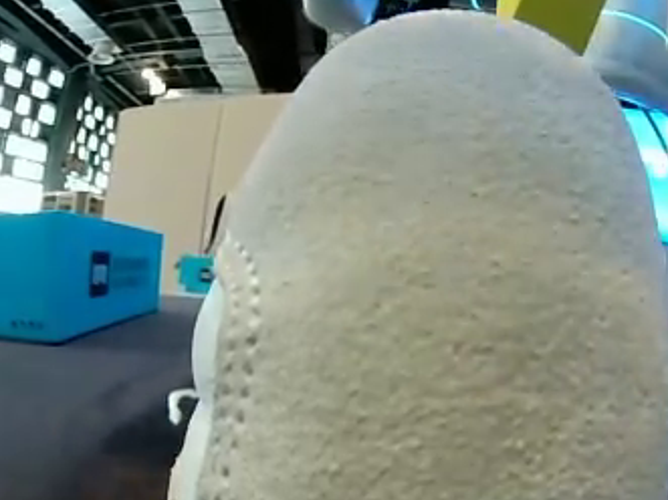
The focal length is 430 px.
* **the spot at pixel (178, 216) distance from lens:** 247.3 cm
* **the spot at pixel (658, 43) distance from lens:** 36.8 cm
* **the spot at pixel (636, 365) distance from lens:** 4.3 cm
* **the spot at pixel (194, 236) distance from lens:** 245.2 cm
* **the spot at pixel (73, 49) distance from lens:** 471.8 cm
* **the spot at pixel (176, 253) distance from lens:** 246.1 cm
